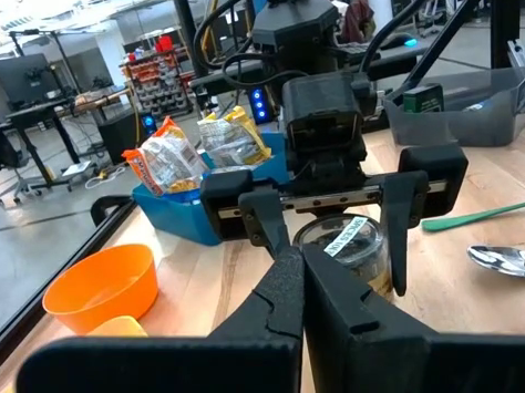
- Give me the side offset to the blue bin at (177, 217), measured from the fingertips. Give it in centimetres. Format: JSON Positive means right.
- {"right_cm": -13.1}
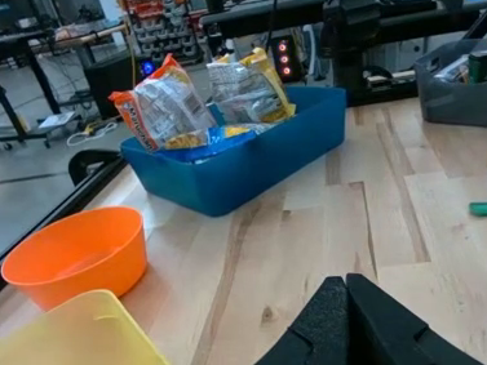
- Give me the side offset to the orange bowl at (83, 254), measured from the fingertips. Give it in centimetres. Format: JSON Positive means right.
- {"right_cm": -23.0}
